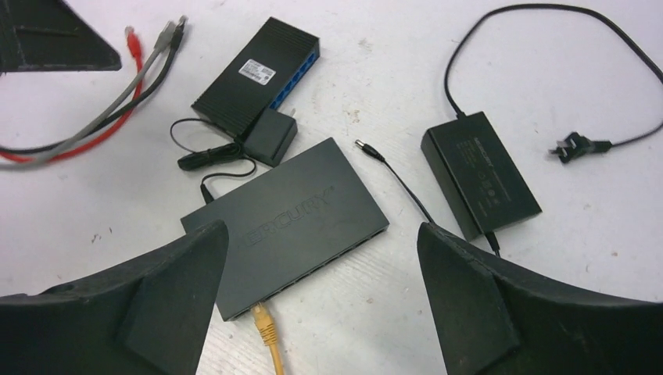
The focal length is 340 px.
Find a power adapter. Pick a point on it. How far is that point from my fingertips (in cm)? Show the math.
Where the fingertips would meet: pixel (322, 228), depth ~ 14.9 cm
Power adapter: pixel (491, 201), depth ~ 28.1 cm
Forward = object depth - fingertip depth = 28.1 - 14.9 = 13.2 cm
Right of the fingertips ~ 13.8 cm
Down from the fingertips ~ -0.7 cm
Straight-line distance = sqrt(forward**2 + right**2 + down**2) = sqrt(13.2**2 + 13.8**2 + (-0.7)**2) = 19.1 cm
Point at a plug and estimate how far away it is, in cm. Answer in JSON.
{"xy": [576, 146], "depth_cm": 31.1}
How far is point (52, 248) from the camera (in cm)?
32.5
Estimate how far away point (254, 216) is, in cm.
29.9
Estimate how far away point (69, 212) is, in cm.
33.7
